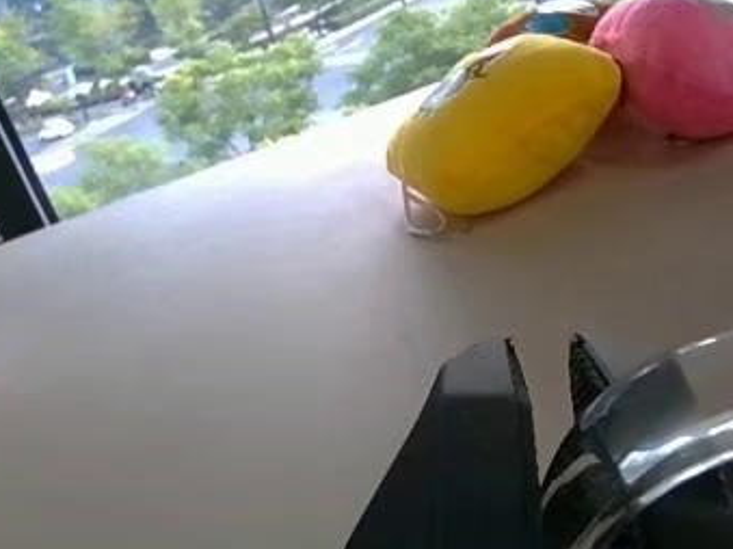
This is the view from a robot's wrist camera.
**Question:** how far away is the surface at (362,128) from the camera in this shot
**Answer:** ~49.9 cm

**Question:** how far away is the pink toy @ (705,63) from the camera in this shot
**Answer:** ~32.8 cm

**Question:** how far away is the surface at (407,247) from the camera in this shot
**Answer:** ~33.2 cm

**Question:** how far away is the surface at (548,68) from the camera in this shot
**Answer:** ~33.0 cm

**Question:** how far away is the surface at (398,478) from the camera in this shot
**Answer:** ~7.1 cm

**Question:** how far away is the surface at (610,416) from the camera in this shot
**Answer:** ~7.6 cm

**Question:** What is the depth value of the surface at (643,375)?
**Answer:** ~7.8 cm

